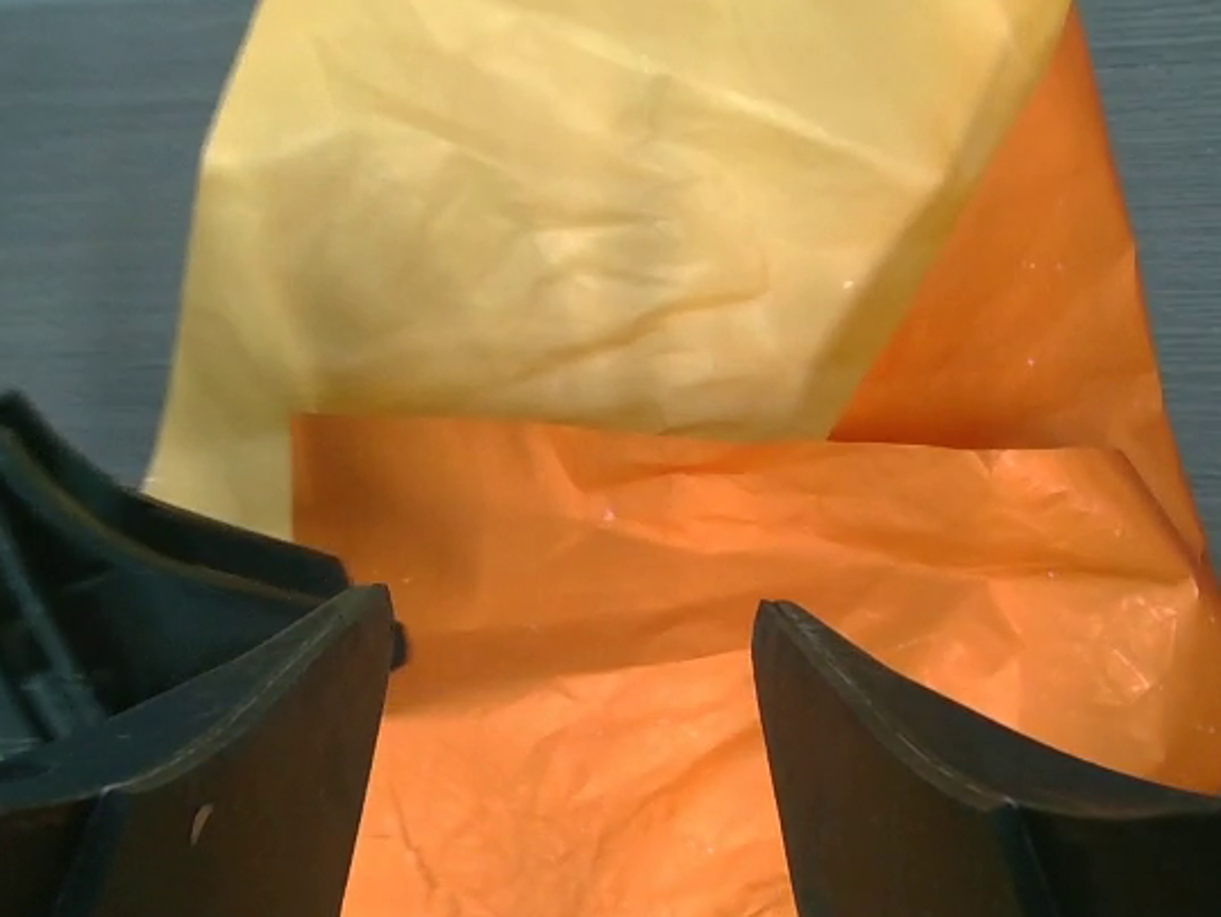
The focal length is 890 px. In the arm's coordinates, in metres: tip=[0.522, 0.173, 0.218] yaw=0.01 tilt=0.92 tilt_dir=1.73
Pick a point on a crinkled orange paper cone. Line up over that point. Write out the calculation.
Crinkled orange paper cone: at (568, 884)
Going straight down, the gripper lands at: (662, 577)
Offset right in the picture ~ -0.034 m
Offset up in the picture ~ -0.110 m
Picture right, in the arm's axes = (cos(yaw), sin(yaw)) = (cos(0.01), sin(0.01)) = (1.000, 0.010)
Picture up, in the arm's axes = (-sin(yaw), cos(yaw)) = (-0.010, 1.000)
Move = offset right * picture right + offset up * picture up = -0.034 * (1.000, 0.010) + (-0.110) * (-0.010, 1.000) = (-0.033, -0.110) m
Goal = tip + move = (0.522, 0.173) + (-0.033, -0.110) = (0.489, 0.063) m
Length of the move = sqrt((-0.033)**2 + (-0.110)**2) = 0.115 m
Lined up before moving (within 0.02 m)? 0.115 >= 0.02, so no
